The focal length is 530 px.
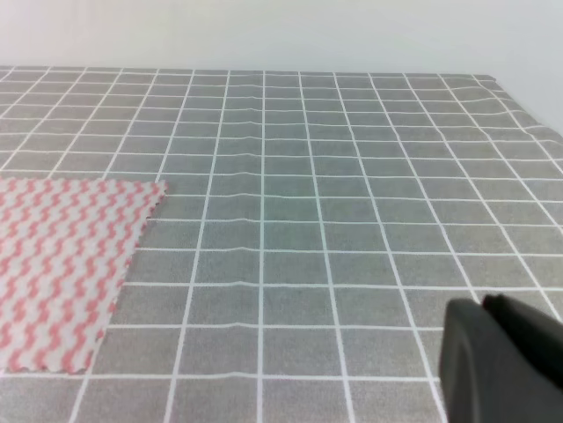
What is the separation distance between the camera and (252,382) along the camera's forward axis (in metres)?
0.29

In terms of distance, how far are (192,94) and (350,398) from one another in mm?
468

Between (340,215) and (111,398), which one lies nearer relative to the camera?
(111,398)

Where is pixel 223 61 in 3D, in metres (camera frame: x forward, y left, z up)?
(0.723, 0.066, 0.223)

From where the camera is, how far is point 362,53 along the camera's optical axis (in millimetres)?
723

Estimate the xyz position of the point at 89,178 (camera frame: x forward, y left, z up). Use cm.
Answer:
(47.8, 16.2, 4.3)

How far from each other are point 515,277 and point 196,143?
12.63 inches

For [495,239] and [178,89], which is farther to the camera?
[178,89]

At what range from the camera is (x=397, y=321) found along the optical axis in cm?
34.1

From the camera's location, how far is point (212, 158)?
1.701ft

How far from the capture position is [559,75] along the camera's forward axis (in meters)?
0.74

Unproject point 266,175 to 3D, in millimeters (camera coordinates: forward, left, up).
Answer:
(493, 5, 47)

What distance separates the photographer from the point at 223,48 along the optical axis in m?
0.71

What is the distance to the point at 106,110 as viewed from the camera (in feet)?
1.98

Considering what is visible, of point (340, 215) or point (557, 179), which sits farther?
point (557, 179)

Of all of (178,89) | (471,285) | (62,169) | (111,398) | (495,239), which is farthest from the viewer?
(178,89)

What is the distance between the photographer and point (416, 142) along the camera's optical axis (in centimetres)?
56.6

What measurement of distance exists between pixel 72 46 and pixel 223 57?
197 mm

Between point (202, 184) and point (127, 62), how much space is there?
1.090ft

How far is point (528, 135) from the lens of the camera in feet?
1.94

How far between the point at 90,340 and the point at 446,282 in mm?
237

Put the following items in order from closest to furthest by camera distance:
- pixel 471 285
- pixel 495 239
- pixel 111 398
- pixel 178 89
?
pixel 111 398, pixel 471 285, pixel 495 239, pixel 178 89

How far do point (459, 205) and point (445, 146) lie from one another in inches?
4.67
